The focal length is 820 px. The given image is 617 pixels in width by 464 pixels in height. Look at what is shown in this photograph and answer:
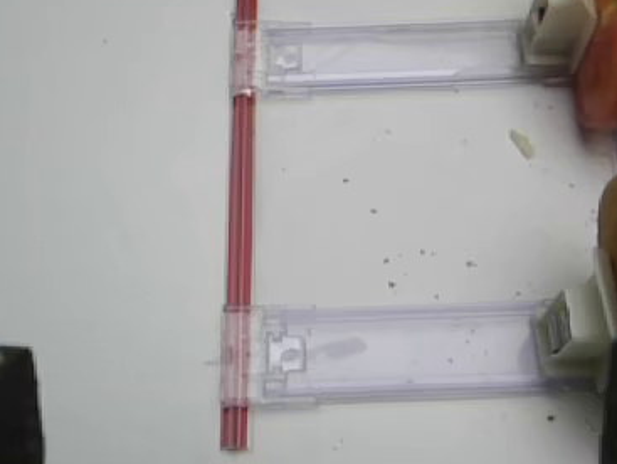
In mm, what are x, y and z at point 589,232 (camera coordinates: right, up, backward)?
(116, 0, -339)

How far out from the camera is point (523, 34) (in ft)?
1.200

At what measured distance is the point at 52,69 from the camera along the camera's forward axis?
1.251ft

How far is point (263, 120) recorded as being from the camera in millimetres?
366

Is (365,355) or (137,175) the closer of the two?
(365,355)

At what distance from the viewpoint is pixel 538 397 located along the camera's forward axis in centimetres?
31.3

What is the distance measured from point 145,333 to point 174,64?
128 millimetres

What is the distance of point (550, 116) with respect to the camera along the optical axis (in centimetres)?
36.1

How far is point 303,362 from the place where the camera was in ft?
1.055

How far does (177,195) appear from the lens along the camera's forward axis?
1.157ft

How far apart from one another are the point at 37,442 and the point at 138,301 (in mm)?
215

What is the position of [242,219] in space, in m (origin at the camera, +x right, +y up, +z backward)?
(-0.028, 0.005, -0.347)

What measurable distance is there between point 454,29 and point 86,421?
9.23 inches

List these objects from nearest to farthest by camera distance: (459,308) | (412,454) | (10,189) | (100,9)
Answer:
(412,454) < (459,308) < (10,189) < (100,9)

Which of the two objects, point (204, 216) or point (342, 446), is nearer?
point (342, 446)

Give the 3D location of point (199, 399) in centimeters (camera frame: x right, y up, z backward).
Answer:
(-4.2, -6.4, -31.8)

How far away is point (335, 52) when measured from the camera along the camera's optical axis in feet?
1.243

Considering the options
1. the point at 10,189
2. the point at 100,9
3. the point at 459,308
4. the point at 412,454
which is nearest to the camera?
the point at 412,454

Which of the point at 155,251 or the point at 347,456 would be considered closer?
the point at 347,456

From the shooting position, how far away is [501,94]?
367 mm

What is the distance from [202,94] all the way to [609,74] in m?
0.174

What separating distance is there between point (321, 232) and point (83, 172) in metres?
0.108

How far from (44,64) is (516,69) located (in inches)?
8.55
